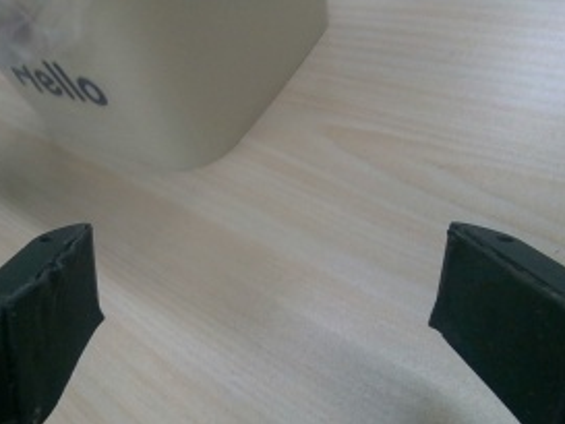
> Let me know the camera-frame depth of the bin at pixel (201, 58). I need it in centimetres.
About 17.7 cm
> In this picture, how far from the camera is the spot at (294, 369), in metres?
About 0.146 m
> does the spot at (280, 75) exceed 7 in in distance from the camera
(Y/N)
Y
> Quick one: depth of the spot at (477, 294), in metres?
About 0.087 m
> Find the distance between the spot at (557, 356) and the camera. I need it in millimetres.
About 71 mm
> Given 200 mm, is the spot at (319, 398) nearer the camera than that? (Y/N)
Y
